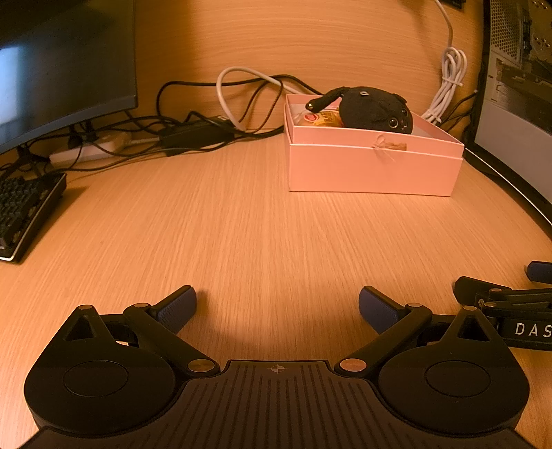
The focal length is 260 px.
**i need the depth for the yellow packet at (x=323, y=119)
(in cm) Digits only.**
27

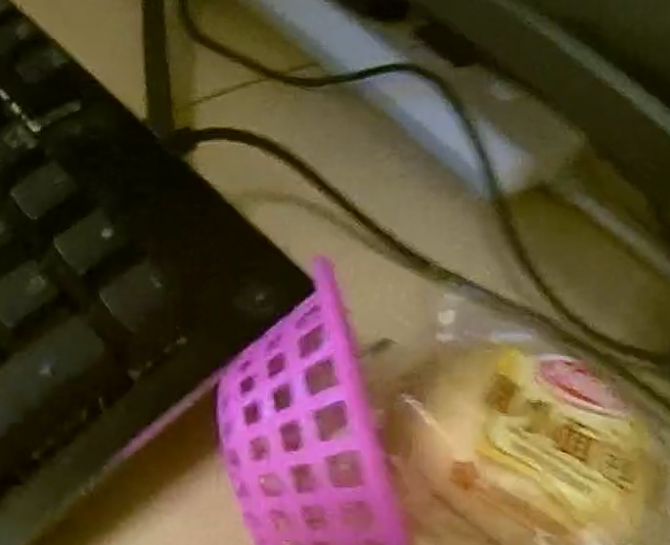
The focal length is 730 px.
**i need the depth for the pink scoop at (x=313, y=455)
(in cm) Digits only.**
13

